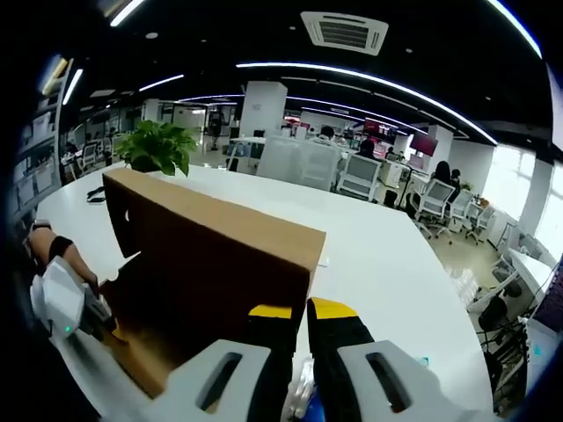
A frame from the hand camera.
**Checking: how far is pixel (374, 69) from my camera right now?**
The camera is 106.6 inches from pixel (374, 69).

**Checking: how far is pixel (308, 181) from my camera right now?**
The camera is 42.9 inches from pixel (308, 181).

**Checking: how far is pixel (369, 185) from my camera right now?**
The camera is 90.6 inches from pixel (369, 185).

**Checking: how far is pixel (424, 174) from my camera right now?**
The camera is 108.5 inches from pixel (424, 174).

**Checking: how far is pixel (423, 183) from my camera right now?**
The camera is 93.5 inches from pixel (423, 183).

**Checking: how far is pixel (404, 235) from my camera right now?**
The camera is 27.0 inches from pixel (404, 235).

